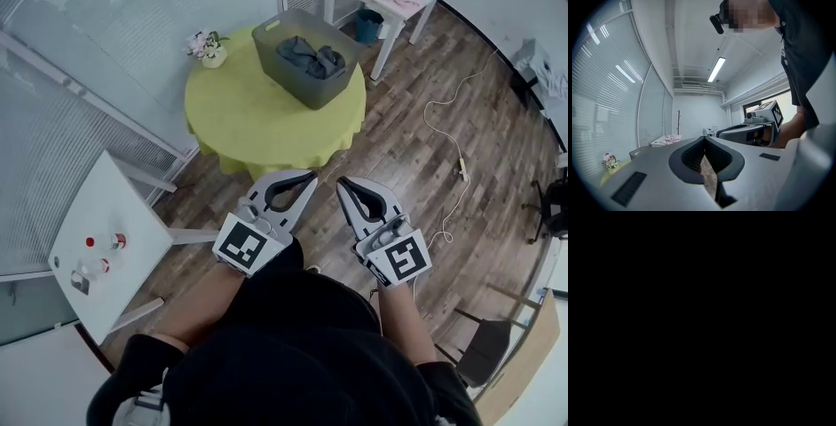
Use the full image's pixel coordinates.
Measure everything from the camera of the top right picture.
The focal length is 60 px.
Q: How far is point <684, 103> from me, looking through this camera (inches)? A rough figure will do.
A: 129 inches.
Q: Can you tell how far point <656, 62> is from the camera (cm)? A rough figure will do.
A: 107 centimetres.
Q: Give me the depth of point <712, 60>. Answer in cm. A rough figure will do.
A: 213 centimetres.
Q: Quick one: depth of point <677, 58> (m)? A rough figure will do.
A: 1.85 metres.
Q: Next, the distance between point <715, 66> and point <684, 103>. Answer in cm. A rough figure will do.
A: 238 centimetres.
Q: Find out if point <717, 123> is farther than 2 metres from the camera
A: Yes.
